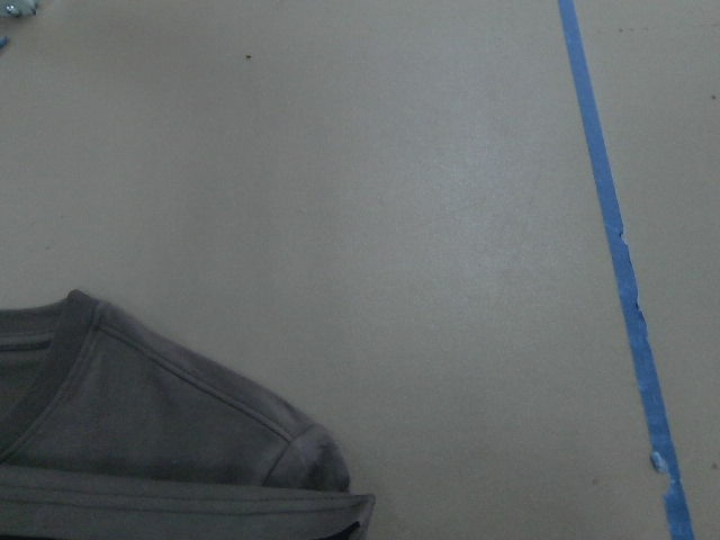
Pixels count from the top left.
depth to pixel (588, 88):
32.9 centimetres
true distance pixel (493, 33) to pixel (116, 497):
35.7 centimetres
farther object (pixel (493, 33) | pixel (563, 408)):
pixel (493, 33)
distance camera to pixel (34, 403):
27.6 centimetres
